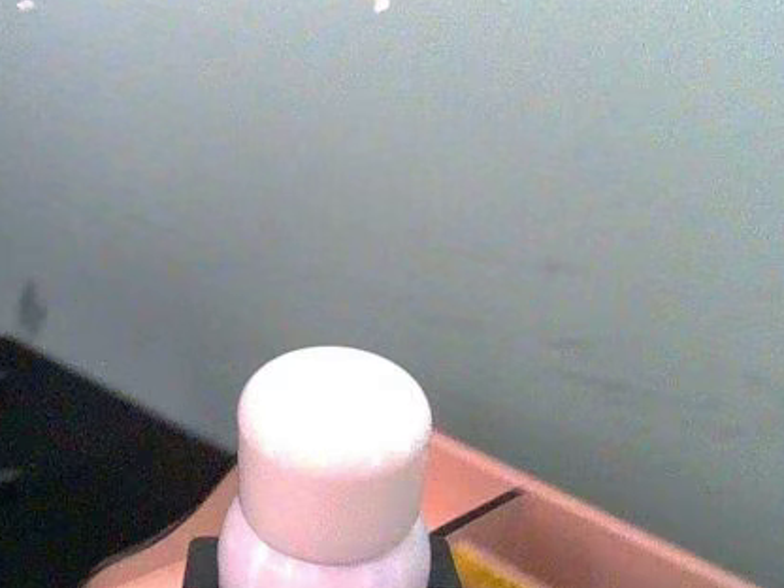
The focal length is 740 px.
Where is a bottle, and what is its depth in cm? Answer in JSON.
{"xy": [323, 547], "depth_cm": 12.1}
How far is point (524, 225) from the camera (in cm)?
41.5
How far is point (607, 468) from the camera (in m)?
0.414
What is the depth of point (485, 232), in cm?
43.4
